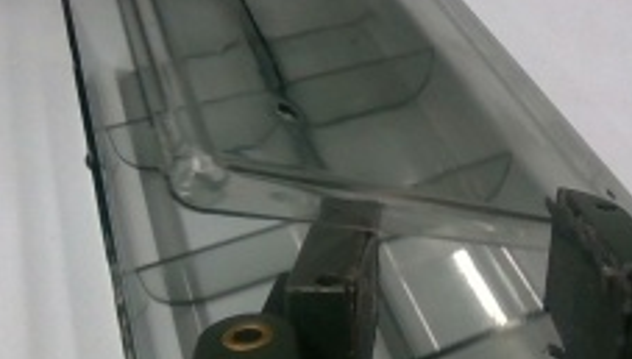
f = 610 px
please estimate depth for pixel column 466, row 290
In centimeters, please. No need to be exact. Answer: about 19cm
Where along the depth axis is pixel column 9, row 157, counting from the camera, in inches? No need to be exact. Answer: about 9in
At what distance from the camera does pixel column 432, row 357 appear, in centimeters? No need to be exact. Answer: about 17cm
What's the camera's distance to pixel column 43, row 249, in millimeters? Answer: about 209mm
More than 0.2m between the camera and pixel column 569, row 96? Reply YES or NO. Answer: YES
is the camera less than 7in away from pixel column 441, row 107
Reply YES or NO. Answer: NO
